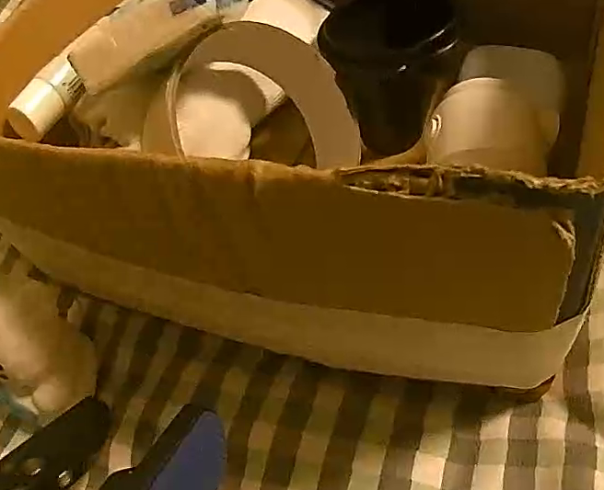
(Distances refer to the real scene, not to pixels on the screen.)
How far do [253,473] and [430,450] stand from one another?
5.7 centimetres

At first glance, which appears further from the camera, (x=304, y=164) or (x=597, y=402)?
(x=304, y=164)

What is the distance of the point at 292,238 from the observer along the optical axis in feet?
0.375

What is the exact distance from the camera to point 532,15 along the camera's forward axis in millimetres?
231

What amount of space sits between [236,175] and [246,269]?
0.035 metres

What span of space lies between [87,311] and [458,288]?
17.6 centimetres

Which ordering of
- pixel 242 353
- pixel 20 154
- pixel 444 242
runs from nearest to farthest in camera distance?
pixel 444 242, pixel 20 154, pixel 242 353

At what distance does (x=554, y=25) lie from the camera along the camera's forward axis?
0.230 m

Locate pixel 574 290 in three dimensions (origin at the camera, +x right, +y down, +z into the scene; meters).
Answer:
(0.053, 0.009, 0.102)

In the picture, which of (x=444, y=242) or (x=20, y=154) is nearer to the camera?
(x=444, y=242)

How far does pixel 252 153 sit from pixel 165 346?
91 millimetres

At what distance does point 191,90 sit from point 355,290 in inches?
4.74

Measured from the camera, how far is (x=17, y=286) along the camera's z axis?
0.189 meters

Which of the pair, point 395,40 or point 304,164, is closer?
point 395,40

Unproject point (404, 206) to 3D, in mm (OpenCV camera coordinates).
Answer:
(17, -6, 93)

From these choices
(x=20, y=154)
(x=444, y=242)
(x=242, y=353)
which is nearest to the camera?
(x=444, y=242)

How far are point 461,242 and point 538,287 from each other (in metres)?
0.019

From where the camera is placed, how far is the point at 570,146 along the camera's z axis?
185 millimetres

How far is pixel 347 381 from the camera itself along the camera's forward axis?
0.599ft

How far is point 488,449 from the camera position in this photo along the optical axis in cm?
15.2

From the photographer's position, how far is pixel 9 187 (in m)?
0.154

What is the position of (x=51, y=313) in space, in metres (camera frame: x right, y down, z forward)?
(-0.093, 0.024, 0.192)

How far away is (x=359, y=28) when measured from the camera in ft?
0.722
